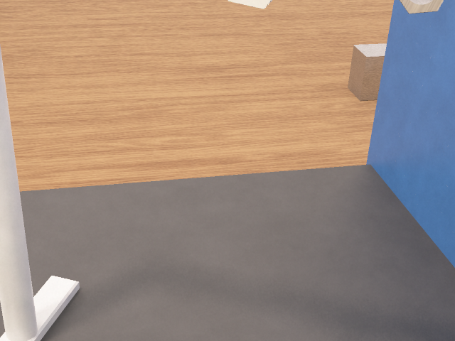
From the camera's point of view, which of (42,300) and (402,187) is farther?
(402,187)

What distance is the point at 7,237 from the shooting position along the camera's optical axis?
52.9 centimetres

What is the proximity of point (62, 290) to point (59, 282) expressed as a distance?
1.4cm

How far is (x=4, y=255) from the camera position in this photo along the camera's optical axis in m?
0.54

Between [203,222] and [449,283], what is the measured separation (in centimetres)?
27.7

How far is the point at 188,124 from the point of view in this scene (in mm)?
2945

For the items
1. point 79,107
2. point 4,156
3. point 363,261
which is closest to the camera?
point 4,156

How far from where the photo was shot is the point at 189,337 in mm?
615

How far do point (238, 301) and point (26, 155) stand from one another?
2152mm

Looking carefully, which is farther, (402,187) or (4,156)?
(402,187)

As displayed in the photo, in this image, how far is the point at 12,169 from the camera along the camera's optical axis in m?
0.51

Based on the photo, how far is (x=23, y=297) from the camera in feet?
1.85

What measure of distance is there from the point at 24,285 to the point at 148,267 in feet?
0.55

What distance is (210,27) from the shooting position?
4.12m

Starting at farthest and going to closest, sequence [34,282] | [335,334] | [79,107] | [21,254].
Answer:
[79,107] → [34,282] → [335,334] → [21,254]

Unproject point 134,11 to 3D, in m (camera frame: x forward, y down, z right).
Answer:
(4.343, -1.034, -0.601)

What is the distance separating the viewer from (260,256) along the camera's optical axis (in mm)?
725

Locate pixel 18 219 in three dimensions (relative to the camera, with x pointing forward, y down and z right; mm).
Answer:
(530, 38, -165)

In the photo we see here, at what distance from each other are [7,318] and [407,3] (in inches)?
16.40

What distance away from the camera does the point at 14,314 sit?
1.865 feet

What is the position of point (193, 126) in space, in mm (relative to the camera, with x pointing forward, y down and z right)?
(2929, -191, -151)

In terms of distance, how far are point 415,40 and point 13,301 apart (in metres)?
0.52

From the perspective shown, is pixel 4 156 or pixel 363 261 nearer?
pixel 4 156
